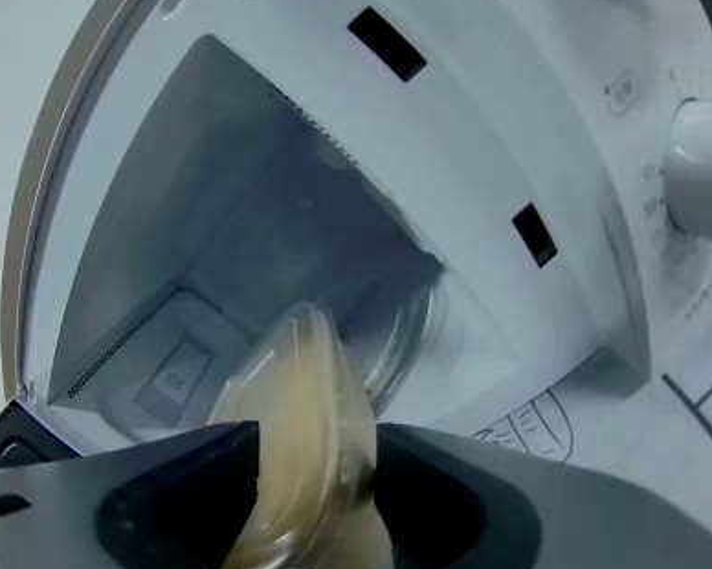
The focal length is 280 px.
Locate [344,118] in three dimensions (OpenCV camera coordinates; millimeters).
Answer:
(-2, -49, 76)

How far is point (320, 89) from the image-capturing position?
0.071 meters

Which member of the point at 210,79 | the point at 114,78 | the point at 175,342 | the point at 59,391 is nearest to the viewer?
the point at 114,78

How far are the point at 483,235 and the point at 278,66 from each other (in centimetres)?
8.4

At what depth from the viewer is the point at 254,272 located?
14.99 inches

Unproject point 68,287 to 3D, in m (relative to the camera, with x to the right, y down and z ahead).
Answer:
(-0.135, 0.000, 0.090)

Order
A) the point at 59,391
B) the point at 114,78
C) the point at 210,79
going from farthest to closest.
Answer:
the point at 59,391
the point at 210,79
the point at 114,78

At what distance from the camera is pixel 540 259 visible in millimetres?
98

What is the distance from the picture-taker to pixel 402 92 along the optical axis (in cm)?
7.3

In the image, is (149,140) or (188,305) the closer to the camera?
(149,140)

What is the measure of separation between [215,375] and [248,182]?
26.2cm

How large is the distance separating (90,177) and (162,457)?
102 mm

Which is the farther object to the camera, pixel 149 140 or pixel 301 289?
pixel 301 289

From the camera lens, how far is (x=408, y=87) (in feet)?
0.238

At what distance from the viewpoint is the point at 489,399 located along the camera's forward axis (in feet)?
0.427

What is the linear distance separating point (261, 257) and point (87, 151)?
0.306 m

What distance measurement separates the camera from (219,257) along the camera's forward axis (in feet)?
1.210

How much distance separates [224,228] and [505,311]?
1.154ft

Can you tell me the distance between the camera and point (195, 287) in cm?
37.3

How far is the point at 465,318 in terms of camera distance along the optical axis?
162 millimetres

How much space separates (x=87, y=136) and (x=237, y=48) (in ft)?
0.212

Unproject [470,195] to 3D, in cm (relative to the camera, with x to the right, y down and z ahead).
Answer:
(3.8, -2.9, 8.7)

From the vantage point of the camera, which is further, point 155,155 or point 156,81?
point 155,155
